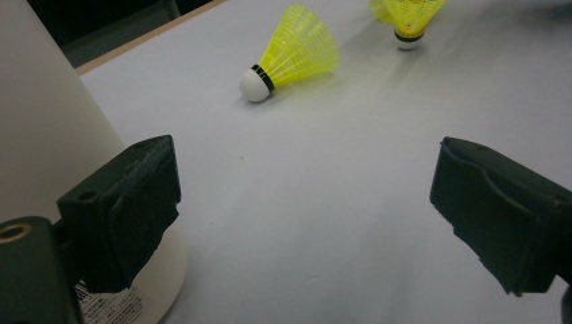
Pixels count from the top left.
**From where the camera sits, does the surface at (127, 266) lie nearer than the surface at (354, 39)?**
yes

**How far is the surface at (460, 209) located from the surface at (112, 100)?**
32.4 centimeters

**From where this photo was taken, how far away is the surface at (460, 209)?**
8.0 centimeters

